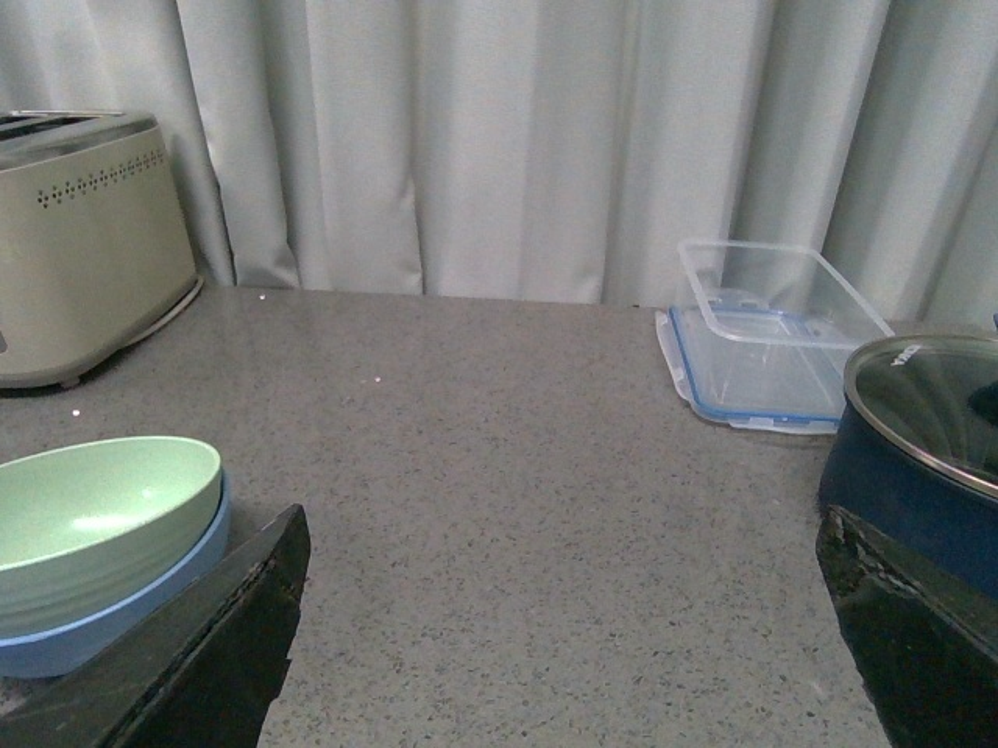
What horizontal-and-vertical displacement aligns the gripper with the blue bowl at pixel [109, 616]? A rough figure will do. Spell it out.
Left by seventeen centimetres and down by fourteen centimetres
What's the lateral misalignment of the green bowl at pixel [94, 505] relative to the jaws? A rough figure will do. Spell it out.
Left by twenty-three centimetres
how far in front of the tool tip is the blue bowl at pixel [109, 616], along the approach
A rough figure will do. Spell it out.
Nine centimetres
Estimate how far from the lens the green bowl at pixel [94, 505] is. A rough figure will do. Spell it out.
Thirty-four centimetres
